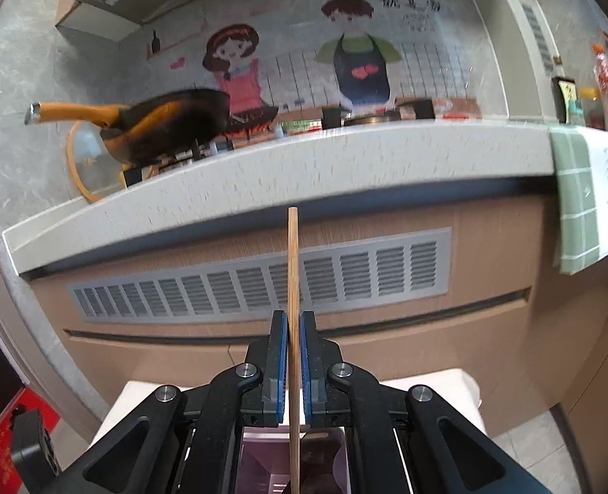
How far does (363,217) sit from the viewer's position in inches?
9.80

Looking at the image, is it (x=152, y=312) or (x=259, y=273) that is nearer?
(x=259, y=273)

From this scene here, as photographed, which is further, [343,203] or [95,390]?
[95,390]

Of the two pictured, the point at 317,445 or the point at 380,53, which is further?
the point at 380,53

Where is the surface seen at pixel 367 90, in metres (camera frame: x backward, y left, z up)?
(-0.672, -0.195, 0.474)

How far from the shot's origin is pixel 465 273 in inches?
10.26

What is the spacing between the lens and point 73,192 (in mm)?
498

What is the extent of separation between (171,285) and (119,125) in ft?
1.05

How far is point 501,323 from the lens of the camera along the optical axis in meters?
0.28

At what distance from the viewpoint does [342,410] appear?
0.07m

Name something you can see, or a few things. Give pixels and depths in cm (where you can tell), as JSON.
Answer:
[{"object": "holder", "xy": [261, 473]}, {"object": "upright chopstick", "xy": [293, 261], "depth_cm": 14.7}, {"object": "green towel", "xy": [578, 201]}, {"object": "pan", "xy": [167, 121], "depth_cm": 39.1}, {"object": "speckled countertop", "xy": [295, 159], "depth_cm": 20.8}]

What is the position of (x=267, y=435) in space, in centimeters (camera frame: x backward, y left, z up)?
(-18.9, 3.1, -17.0)

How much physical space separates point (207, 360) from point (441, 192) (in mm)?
374

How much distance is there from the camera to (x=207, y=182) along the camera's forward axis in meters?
0.22

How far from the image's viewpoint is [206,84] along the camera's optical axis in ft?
2.26

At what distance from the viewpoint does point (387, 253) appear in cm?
26.0

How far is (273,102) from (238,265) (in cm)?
63.2

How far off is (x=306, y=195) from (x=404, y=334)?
0.703ft
